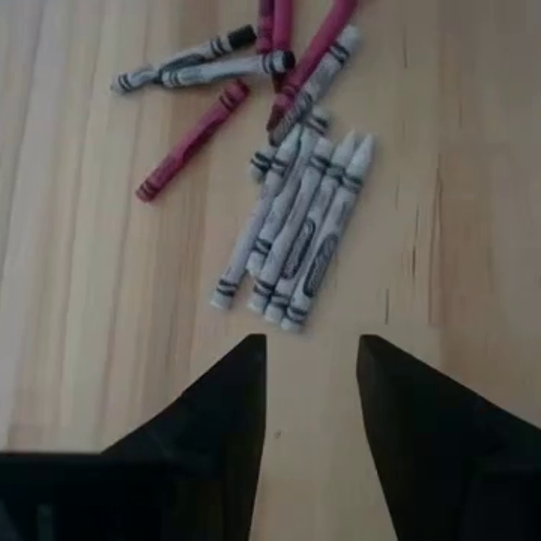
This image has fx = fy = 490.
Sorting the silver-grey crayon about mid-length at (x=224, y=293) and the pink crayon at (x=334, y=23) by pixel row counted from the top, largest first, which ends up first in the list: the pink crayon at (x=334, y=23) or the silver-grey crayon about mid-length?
the silver-grey crayon about mid-length
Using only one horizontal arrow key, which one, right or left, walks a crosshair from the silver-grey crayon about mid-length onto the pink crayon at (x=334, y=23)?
right
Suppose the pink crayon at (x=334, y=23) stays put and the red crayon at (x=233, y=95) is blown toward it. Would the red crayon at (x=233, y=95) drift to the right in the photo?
yes
